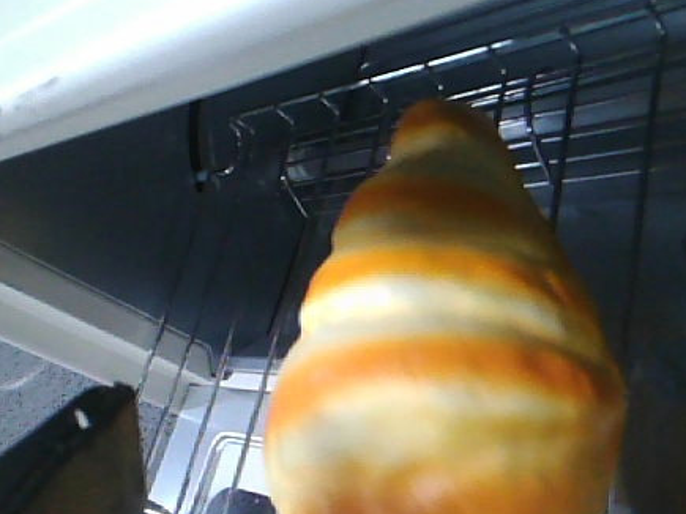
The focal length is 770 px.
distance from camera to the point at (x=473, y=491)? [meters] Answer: Approximately 0.115 meters.
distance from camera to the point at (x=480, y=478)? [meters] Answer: Approximately 0.117 meters.
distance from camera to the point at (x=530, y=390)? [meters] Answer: Approximately 0.122 meters.
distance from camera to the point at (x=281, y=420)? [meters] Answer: Approximately 0.123 meters.
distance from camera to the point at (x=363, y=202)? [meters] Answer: Approximately 0.152 meters.
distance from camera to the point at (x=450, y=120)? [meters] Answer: Approximately 0.180 meters.
